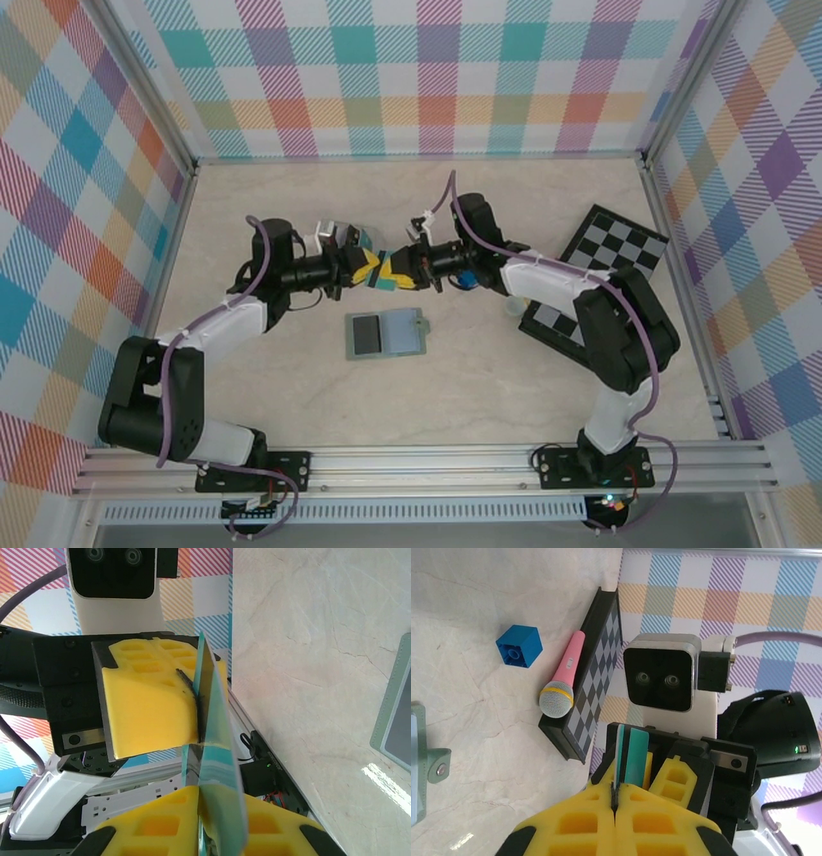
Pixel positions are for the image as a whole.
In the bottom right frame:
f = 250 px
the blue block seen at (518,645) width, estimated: 5.0 centimetres
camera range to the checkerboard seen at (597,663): 51.6 centimetres
